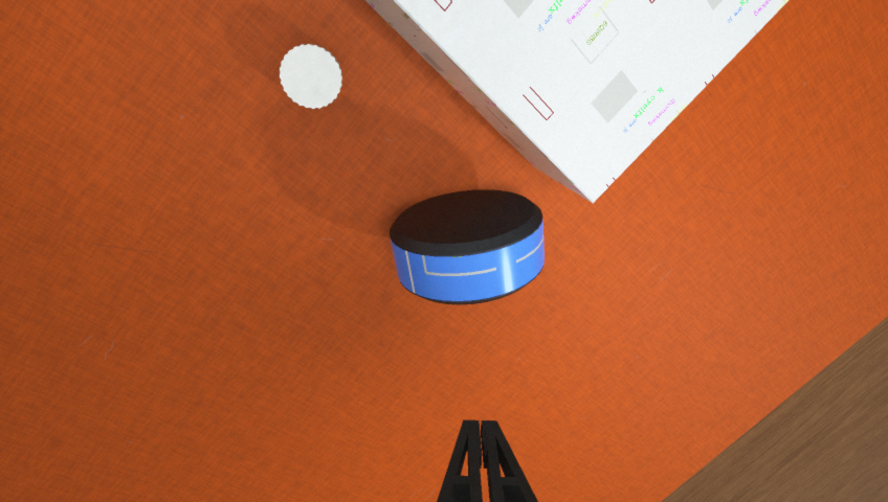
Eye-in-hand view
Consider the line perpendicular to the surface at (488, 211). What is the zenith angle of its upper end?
About 90 degrees
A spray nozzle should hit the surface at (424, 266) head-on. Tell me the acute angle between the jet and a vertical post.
About 44 degrees
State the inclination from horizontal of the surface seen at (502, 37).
About 0 degrees
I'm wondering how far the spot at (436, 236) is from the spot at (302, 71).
About 10.4 centimeters
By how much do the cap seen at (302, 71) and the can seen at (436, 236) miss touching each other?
About 7.0 centimeters
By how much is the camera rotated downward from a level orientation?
About 63 degrees
